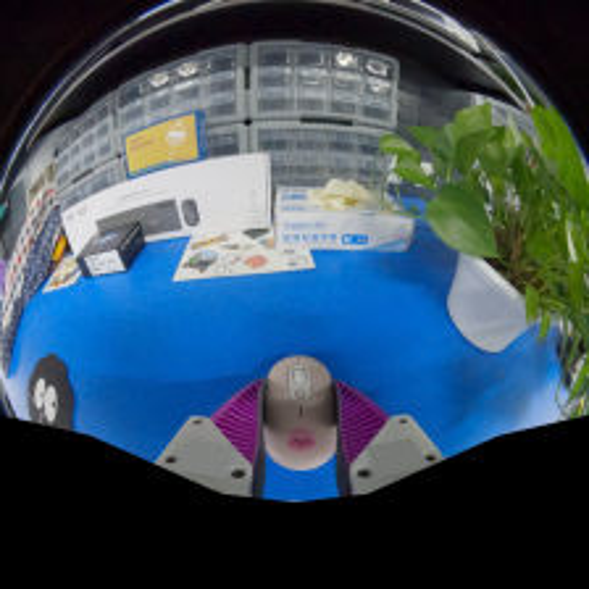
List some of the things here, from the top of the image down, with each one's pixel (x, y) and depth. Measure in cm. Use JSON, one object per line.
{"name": "clear plastic drawer cabinet", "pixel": [222, 140], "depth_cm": 33.9}
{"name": "yellow and blue box", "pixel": [166, 143], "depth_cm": 27.1}
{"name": "clear plastic drawer cabinet", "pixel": [301, 153], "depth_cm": 37.9}
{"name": "white keyboard box", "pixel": [232, 193], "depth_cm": 35.5}
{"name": "small black box", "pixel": [114, 251], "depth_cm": 29.6}
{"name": "sticker sheet", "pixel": [243, 253], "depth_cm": 35.3}

